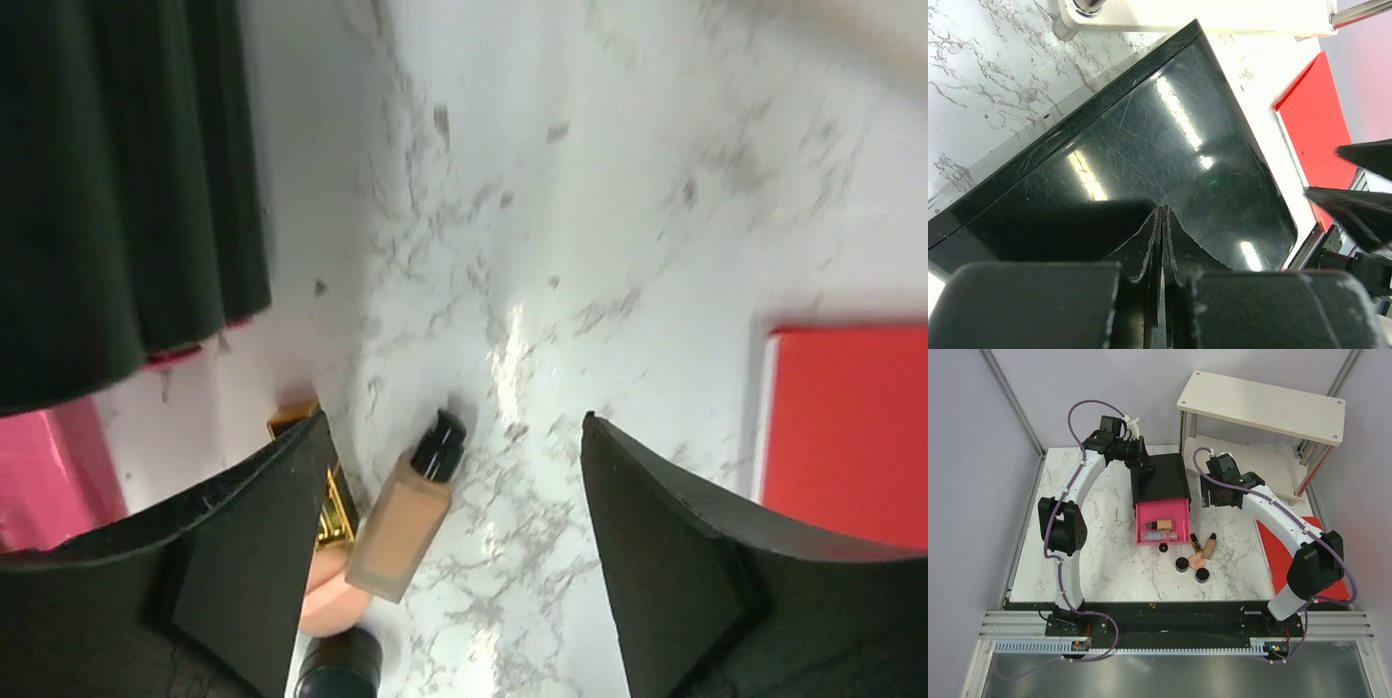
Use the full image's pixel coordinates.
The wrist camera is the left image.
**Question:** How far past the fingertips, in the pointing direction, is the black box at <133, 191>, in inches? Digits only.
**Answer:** 2.0

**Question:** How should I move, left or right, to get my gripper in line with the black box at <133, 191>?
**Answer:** left

